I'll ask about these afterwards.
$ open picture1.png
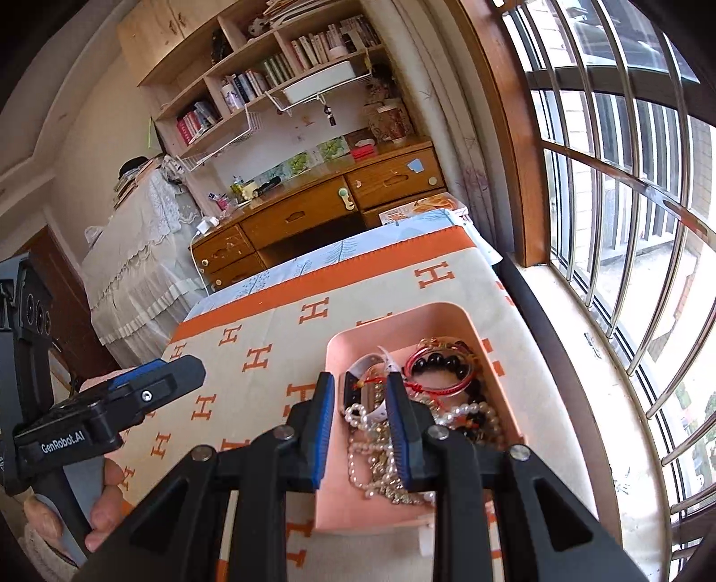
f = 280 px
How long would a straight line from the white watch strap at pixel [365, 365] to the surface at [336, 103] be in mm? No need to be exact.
around 1413 millimeters
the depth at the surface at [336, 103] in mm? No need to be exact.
around 1116 millimeters
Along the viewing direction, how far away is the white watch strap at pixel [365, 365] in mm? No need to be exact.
around 255 millimeters
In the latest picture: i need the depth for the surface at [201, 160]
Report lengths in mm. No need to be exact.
around 1065 millimeters
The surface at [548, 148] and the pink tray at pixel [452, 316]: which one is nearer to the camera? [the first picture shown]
the pink tray at pixel [452, 316]
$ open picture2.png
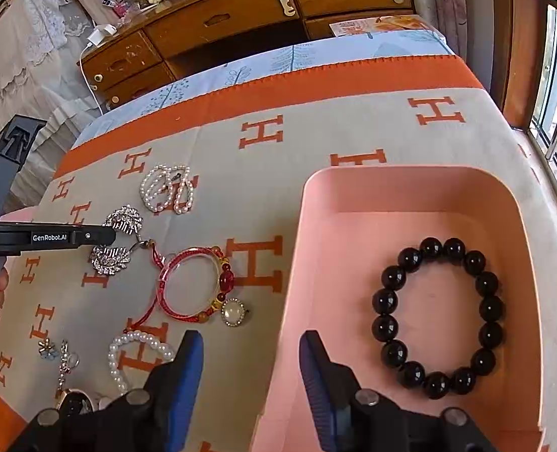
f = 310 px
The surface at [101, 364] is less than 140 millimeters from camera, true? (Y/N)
N
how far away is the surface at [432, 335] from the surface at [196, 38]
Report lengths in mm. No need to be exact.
around 1032 millimeters
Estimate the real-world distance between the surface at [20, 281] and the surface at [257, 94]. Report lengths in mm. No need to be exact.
around 415 millimeters
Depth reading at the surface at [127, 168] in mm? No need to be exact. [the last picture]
around 356 millimeters
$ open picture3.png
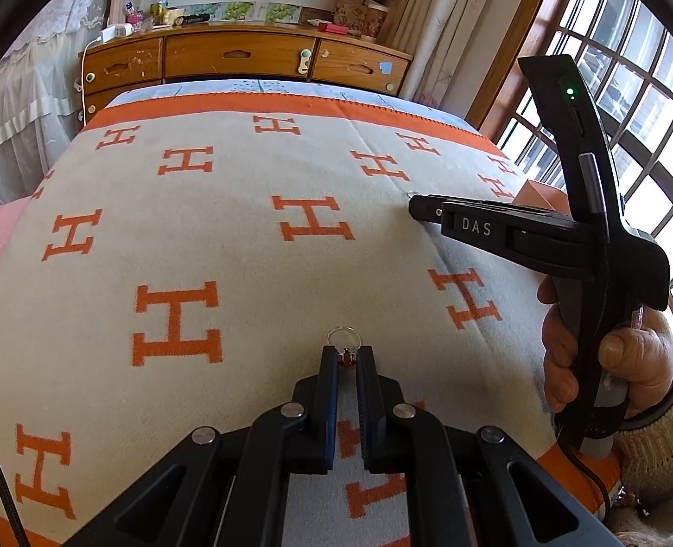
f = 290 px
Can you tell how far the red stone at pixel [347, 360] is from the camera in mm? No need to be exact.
around 125 millimeters
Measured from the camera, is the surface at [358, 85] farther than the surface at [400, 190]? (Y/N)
Y
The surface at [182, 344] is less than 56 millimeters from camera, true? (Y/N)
N
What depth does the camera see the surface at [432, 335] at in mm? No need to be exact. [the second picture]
around 152 millimeters
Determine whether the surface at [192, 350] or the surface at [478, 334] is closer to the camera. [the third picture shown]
the surface at [192, 350]
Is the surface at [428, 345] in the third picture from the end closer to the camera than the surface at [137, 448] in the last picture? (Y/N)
N
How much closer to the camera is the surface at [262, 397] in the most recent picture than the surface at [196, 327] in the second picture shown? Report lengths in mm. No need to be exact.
93 millimeters
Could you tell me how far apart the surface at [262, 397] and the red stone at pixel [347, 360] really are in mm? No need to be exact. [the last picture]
around 42 millimeters
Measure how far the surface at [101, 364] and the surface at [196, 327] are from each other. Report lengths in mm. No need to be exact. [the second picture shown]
around 100 millimeters
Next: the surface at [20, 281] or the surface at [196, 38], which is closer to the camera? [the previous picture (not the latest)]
the surface at [20, 281]
